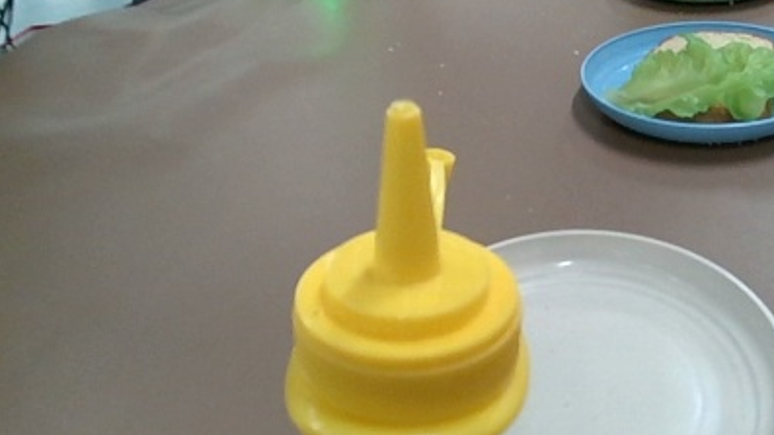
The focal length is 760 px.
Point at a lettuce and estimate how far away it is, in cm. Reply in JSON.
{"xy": [735, 77], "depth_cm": 56.7}
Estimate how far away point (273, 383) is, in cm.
40.6
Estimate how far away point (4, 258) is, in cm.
53.4
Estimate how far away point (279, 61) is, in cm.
78.5
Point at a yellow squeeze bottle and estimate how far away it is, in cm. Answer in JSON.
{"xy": [410, 359], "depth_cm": 11.1}
